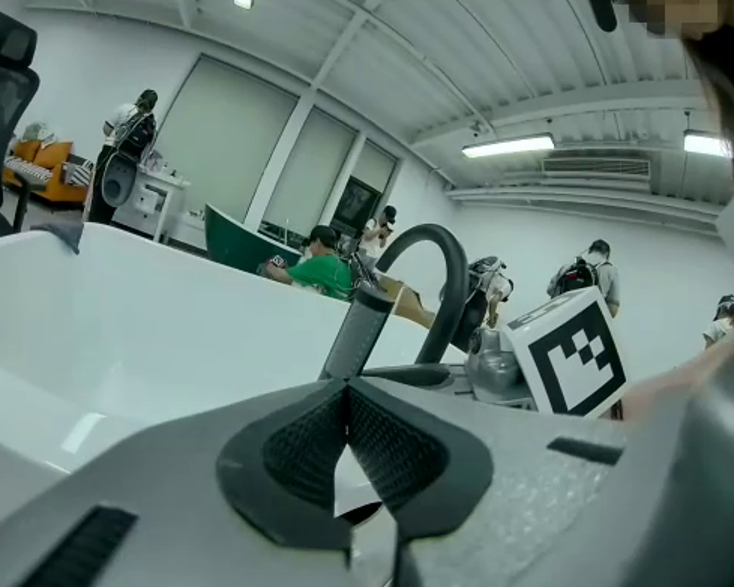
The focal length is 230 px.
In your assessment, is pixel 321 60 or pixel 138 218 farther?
pixel 321 60

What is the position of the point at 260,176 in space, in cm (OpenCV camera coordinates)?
(-143.7, -158.8, 262.0)

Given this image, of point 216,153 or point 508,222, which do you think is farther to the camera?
point 508,222

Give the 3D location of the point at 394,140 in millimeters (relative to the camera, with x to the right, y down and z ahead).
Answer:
(496, -2504, 3245)

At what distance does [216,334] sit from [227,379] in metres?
0.128

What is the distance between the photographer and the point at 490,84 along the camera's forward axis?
1632 millimetres

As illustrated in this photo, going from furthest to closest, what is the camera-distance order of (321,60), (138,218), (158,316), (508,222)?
(508,222) > (321,60) > (138,218) > (158,316)

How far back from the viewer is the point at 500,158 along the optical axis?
2756 mm

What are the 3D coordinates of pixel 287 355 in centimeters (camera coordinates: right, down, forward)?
(-22.1, 17.7, 60.9)

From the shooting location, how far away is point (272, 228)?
297.0cm

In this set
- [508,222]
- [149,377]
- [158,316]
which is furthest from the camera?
[508,222]

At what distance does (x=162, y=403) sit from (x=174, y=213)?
2.946 m

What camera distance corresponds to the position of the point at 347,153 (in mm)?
3077

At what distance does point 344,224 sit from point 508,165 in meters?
2.701

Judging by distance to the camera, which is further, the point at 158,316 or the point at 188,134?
the point at 188,134

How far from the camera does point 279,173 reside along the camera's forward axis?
264.7 cm

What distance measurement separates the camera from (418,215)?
3.909m

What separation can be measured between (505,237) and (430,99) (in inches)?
93.80

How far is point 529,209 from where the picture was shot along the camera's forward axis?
3.088 m

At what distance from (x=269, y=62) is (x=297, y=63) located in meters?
0.382

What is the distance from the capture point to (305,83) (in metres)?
2.336

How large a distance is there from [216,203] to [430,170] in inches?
140.69

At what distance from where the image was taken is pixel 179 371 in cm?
39.3
